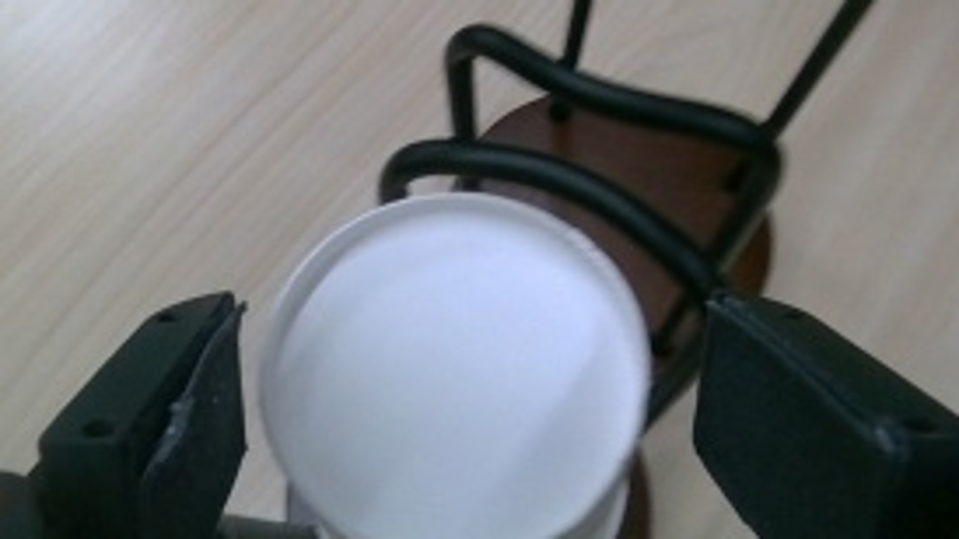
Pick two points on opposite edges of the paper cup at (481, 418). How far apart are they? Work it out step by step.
Actual size ≈ 4.5 cm
Edges: (264, 368), (632, 453)
Apparent size = √((632 - 264)² + (453 - 368)²) = 378 px
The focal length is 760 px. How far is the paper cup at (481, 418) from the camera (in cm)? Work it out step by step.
Distance = focal length × actual size / apparent size = 760 × 4.5 / 378 = 9.0 cm
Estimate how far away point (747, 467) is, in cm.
8.8
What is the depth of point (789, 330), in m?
0.085
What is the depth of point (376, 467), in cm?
10.6
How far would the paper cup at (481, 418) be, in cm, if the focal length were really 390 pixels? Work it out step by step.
Distance = focal length × actual size / apparent size = 390 × 4.5 / 378 = 4.6 cm
